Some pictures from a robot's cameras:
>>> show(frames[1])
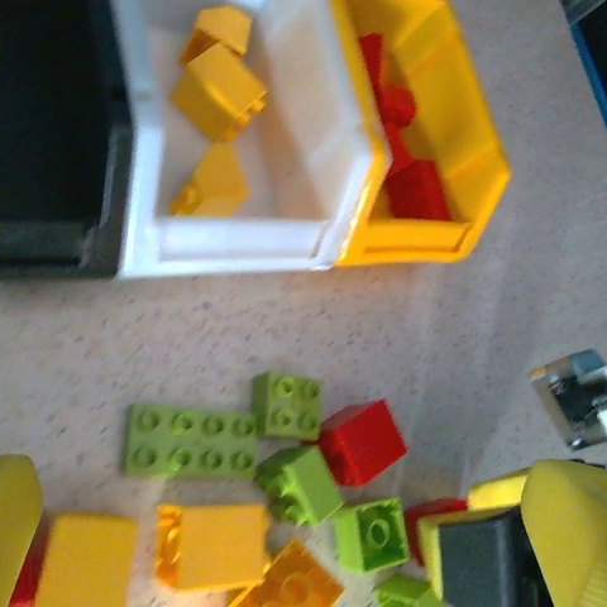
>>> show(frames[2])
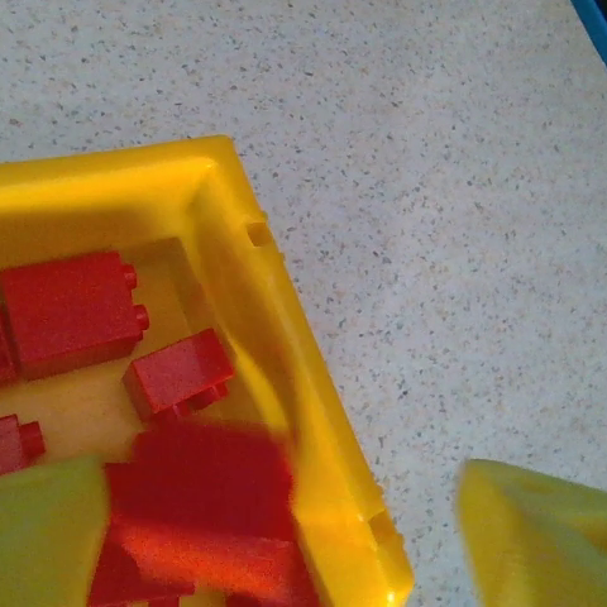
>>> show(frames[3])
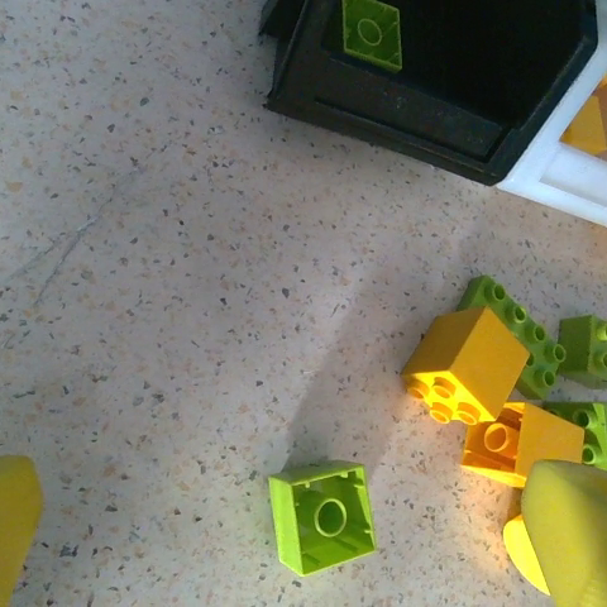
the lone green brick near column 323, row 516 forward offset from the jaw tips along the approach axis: 57 millimeters
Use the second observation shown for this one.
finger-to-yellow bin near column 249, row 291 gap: 67 millimeters
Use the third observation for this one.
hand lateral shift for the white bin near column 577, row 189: right by 147 millimeters
